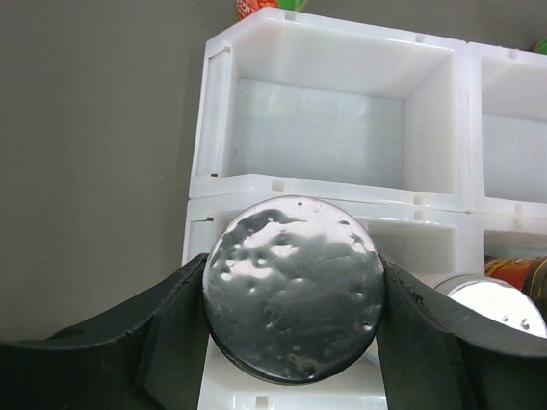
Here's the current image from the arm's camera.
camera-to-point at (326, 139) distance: 31.3cm
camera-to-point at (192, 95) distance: 30.9cm
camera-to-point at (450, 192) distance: 23.9cm
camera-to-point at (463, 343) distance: 6.4cm
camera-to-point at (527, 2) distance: 36.4cm
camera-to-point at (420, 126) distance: 29.3cm
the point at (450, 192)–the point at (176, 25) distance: 25.3cm
